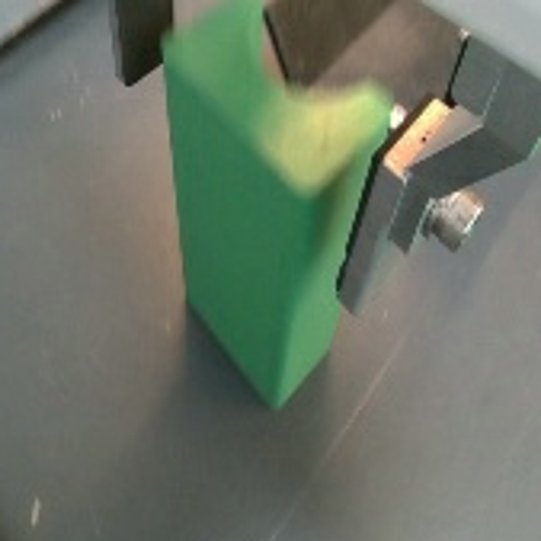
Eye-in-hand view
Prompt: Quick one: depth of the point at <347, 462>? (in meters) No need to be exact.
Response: 0.20 m

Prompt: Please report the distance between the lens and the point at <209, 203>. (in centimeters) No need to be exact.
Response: 16 cm

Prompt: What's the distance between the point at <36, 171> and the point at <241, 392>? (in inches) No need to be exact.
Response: 5 in

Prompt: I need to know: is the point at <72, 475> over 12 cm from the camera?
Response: yep

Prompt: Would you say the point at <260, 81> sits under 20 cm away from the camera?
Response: yep

